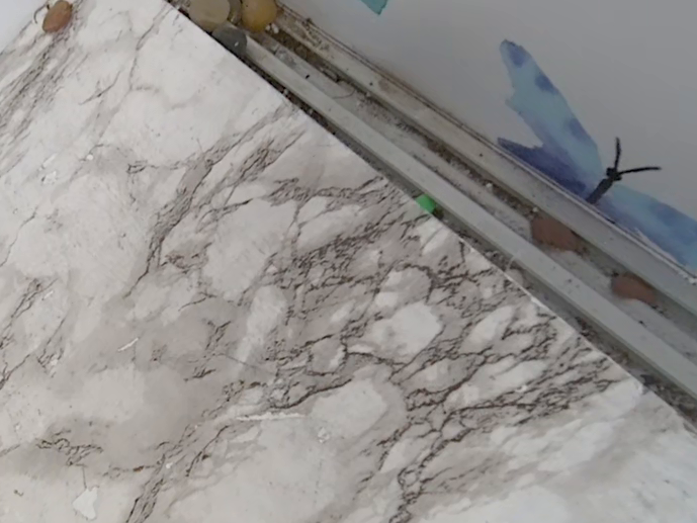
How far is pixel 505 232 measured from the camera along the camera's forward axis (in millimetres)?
358

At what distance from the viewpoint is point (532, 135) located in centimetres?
38.3

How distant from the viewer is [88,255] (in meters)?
0.380

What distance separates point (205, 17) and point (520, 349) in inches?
12.35

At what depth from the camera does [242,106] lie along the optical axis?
40.2 cm

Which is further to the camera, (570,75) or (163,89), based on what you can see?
(163,89)

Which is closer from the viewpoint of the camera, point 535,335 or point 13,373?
point 535,335

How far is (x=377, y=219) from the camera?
351mm

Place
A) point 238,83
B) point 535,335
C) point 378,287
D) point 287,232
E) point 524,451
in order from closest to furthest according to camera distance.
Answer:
point 524,451 → point 535,335 → point 378,287 → point 287,232 → point 238,83

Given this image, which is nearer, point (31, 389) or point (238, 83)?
point (31, 389)

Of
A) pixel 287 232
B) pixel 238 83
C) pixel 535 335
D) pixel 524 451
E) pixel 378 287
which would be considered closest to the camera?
pixel 524 451

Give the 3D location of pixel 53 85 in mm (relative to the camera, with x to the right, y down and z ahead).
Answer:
(-201, -113, 450)

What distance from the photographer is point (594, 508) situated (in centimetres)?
27.7

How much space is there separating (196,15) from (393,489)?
0.344m

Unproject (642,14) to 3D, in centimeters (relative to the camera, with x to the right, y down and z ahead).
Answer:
(9.2, -7.4, 27.8)

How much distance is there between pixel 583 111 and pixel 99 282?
0.804 ft

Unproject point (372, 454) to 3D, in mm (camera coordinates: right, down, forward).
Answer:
(9, 78, 300)

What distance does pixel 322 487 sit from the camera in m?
0.297

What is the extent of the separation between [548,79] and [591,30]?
0.132 ft

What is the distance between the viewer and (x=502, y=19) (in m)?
0.337

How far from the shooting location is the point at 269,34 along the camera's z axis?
0.496m

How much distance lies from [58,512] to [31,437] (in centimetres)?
4.5

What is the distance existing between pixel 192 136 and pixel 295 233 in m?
0.095
